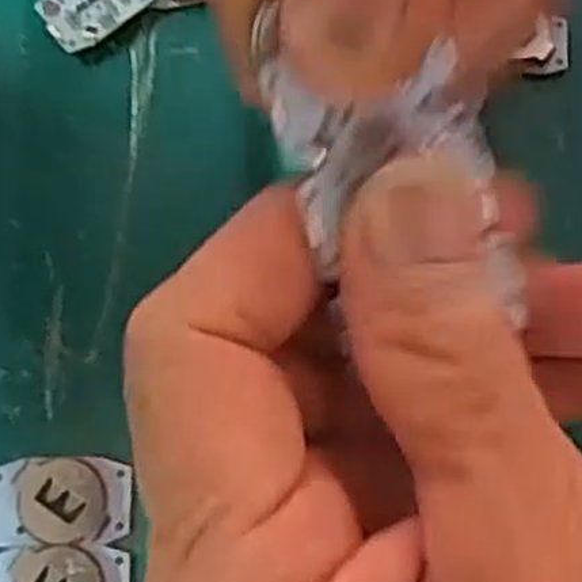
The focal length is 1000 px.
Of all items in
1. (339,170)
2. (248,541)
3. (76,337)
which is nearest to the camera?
(248,541)

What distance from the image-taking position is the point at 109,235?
23.7cm

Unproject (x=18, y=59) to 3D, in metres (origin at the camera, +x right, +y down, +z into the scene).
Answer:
(-0.068, -0.058, 0.248)

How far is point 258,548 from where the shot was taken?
12.8cm

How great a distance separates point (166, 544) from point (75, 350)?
0.10m

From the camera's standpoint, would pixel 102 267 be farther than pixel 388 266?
Yes

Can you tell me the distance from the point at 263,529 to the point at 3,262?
130 millimetres

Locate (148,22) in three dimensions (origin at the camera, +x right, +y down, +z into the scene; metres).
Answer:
(-0.036, -0.067, 0.247)

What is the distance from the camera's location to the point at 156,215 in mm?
239

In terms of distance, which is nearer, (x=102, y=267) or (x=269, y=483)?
(x=269, y=483)

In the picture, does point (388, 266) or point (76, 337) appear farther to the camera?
point (76, 337)

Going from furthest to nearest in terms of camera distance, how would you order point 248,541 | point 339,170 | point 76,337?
point 76,337
point 339,170
point 248,541

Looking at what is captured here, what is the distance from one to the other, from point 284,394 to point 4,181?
129 millimetres

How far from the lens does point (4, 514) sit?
0.22 m

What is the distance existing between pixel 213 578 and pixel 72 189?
0.14 metres

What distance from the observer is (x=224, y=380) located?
0.448ft

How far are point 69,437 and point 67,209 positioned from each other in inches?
2.11

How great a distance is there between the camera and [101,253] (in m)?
0.24

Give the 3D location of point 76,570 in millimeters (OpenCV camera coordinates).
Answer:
(-44, 58, 214)

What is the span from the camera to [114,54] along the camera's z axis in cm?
24.7

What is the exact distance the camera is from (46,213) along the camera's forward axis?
0.24m

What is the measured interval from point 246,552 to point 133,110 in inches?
5.70

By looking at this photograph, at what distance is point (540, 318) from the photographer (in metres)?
0.16
